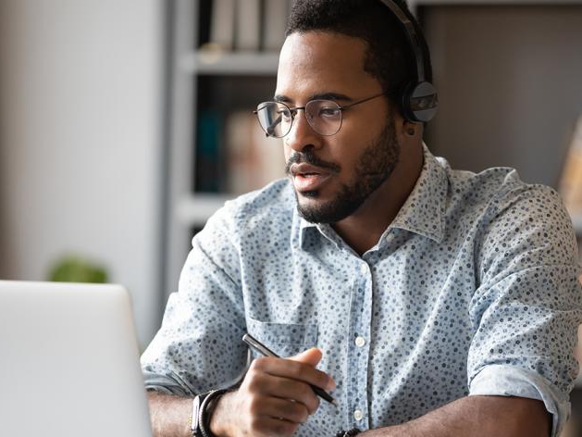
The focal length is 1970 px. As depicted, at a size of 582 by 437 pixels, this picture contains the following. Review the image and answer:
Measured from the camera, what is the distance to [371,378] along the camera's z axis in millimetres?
2892

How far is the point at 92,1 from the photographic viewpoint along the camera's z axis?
596 centimetres

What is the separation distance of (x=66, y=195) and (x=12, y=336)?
4.10 metres

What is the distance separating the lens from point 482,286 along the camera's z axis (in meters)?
2.73

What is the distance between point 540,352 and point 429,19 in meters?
3.29

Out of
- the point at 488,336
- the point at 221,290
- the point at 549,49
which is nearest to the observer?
the point at 488,336

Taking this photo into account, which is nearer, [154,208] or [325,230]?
[325,230]

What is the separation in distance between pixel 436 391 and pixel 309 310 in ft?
0.90

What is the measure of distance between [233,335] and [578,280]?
60 centimetres

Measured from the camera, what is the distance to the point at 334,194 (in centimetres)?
290

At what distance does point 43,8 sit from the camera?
599 cm

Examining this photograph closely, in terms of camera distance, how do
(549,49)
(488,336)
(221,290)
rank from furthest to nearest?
1. (549,49)
2. (221,290)
3. (488,336)

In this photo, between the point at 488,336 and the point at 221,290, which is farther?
the point at 221,290

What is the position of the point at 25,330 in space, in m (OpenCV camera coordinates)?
(-0.26, 0.11, 1.94)

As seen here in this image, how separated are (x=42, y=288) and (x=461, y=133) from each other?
3952mm

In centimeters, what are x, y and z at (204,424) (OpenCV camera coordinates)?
(-11, 27, 258)

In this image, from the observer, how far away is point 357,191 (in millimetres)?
2921

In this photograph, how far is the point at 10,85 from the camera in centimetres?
605

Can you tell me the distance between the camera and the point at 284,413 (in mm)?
2280

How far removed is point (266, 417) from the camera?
7.54ft

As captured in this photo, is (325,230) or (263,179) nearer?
(325,230)

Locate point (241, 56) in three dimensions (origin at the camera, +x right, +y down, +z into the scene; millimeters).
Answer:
(-145, -468, 5703)

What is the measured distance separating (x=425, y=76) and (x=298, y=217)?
0.33 m
